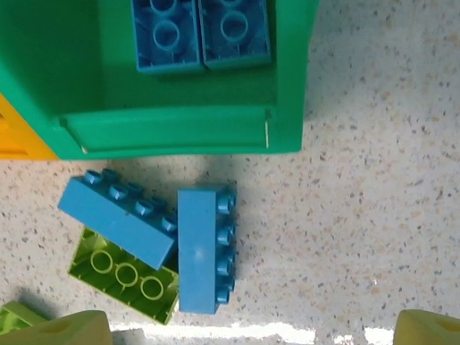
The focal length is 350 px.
Input: am i left of the longer blue lego at (112, 207)
A: Yes B: No
Output: B: No
Input: In this image, how far are the gripper's fingertips from the small blue lego at (166, 33)?
A: 11 in B: 6 in
Output: B: 6 in
Input: I'm trying to aim at the blue brick at (233, 20) — tell me the sideways and up/down shift.
A: 0 in to the left, then 3 in down B: 0 in to the left, then 3 in up
Output: B: 0 in to the left, then 3 in up
Input: How far is the blue brick at (233, 20) beyond where the jaws currently end, along the gripper axis?
A: 5 in B: 3 in
Output: A: 5 in
